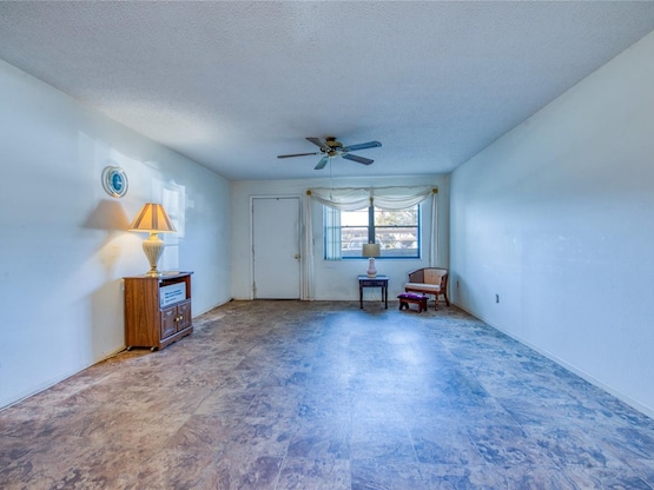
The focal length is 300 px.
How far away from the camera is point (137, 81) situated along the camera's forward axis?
7.84 ft

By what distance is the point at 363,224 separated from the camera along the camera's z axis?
5945 mm

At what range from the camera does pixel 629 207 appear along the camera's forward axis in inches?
80.0

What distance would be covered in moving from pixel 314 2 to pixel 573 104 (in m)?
2.33

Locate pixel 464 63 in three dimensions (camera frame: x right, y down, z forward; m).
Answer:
(0.99, -1.31, 2.13)

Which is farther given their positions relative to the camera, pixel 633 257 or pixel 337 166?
pixel 337 166

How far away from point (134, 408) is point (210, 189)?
3854mm

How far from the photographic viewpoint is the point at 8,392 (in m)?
2.15

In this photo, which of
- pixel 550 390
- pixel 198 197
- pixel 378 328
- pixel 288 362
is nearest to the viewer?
pixel 550 390

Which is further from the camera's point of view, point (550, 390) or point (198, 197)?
point (198, 197)

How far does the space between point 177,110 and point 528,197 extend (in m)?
3.67

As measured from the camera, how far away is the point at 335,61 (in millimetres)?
2123

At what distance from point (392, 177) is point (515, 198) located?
263 centimetres

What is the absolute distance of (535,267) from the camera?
120 inches

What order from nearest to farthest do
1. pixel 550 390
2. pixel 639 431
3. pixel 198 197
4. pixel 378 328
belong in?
pixel 639 431
pixel 550 390
pixel 378 328
pixel 198 197

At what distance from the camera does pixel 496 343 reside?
3298 millimetres

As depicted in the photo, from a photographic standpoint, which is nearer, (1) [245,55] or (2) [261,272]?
(1) [245,55]

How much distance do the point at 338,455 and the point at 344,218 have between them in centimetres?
466

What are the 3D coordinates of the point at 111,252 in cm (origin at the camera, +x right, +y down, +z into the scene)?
(-222, 8, 308)

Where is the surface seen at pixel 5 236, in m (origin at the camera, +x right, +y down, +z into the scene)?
(-2.30, -0.06, 2.15)

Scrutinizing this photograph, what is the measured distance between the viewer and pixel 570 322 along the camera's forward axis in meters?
2.57

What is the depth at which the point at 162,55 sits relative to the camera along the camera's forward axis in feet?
6.75

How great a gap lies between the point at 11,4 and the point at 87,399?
2534mm
